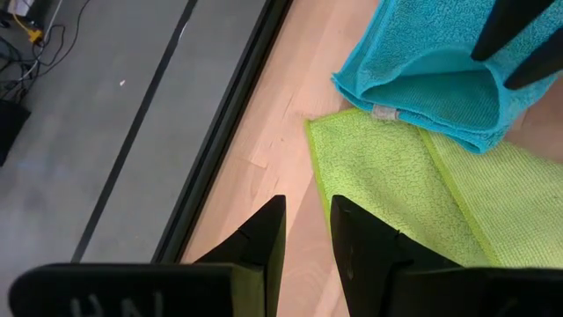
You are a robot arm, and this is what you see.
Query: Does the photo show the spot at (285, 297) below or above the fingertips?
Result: below
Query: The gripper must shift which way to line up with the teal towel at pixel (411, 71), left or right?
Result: right
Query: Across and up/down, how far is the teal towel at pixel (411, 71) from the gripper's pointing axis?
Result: right by 9.6 cm, up by 4.5 cm
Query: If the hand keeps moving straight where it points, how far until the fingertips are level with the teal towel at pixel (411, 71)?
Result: 15.3 cm
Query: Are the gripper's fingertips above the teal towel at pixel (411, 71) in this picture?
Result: no
